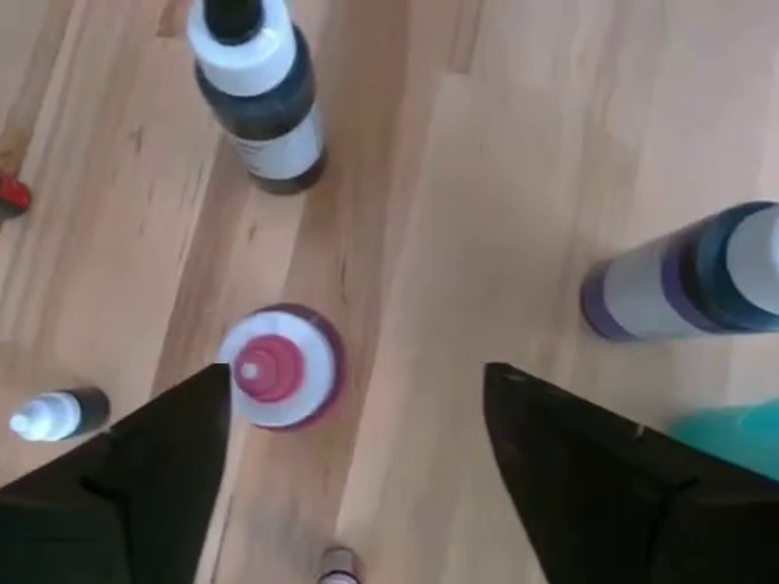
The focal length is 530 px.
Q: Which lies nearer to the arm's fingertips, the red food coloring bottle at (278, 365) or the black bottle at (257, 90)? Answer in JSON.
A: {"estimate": "red food coloring bottle"}
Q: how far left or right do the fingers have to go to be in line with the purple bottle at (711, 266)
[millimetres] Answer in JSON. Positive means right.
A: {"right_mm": 93}
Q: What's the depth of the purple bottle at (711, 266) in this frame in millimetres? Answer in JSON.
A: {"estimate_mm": 135}
